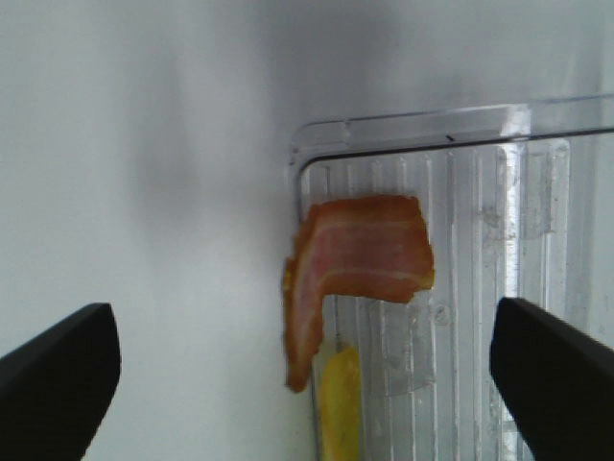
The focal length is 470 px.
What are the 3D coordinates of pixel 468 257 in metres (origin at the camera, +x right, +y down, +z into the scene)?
(0.076, 0.023, 0.222)

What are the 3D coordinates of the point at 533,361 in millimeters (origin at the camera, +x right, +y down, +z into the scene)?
(49, 33, 103)

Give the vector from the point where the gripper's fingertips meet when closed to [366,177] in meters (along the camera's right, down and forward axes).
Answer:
(0.028, -0.046, 0.090)

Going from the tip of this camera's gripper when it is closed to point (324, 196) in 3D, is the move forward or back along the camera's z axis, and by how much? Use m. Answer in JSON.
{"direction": "forward", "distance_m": 0.091}

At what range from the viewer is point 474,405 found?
23.7cm

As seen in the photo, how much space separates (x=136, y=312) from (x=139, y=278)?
0.02m

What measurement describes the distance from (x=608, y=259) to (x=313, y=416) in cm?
16.0

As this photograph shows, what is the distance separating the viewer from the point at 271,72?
0.20 metres

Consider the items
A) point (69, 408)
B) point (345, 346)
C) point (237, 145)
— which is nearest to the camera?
point (69, 408)

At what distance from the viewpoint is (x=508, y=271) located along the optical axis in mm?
225

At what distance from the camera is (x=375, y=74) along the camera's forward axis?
0.669ft

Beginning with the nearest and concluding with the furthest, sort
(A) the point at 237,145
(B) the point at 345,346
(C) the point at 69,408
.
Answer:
(C) the point at 69,408, (A) the point at 237,145, (B) the point at 345,346

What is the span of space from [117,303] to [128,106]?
87 millimetres

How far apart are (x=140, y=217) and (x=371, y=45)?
0.12 metres

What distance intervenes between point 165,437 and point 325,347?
0.289 ft

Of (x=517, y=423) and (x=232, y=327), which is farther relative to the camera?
(x=232, y=327)

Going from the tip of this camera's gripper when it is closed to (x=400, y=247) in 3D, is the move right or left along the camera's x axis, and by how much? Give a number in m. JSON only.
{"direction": "right", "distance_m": 0.043}

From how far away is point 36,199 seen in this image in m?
0.20

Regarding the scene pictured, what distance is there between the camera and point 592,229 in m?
0.22

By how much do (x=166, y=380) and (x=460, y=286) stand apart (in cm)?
14.5

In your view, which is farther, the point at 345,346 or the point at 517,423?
the point at 345,346

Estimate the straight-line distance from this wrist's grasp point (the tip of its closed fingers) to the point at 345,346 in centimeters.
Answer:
11.2

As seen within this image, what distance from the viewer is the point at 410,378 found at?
232 millimetres

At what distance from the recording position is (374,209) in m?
0.21

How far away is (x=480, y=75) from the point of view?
20.7 cm

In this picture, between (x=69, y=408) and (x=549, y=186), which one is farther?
(x=549, y=186)

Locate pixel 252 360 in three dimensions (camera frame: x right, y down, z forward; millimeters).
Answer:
(-25, 72, 224)
